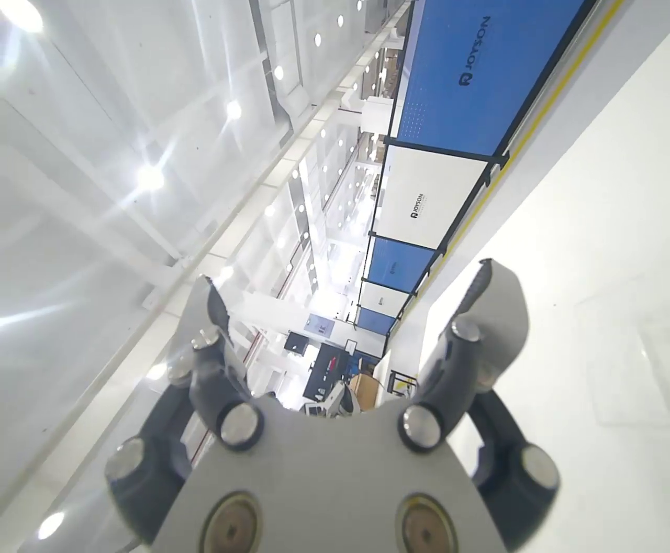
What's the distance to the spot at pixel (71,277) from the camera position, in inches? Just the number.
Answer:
142.9
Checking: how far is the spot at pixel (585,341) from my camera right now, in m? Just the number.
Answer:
0.231
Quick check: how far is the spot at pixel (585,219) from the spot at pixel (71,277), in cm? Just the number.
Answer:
563.6
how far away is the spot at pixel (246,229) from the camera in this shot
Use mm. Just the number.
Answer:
5405
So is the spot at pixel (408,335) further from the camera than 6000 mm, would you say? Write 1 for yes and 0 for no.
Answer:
0
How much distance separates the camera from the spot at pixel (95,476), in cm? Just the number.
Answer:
416.3
